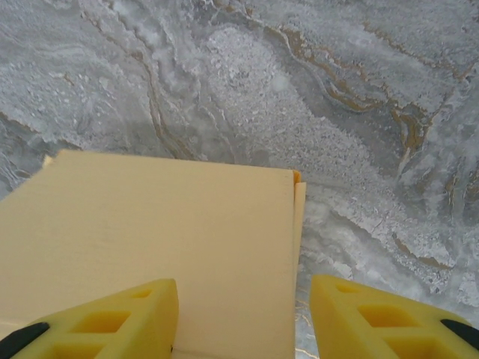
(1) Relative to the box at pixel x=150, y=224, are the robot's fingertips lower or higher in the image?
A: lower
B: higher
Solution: A: lower
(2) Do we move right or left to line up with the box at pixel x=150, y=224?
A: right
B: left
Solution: B: left
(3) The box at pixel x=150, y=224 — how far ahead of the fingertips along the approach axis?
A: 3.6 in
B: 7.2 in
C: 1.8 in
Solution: C: 1.8 in
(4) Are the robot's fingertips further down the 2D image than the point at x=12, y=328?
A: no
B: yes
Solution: A: no
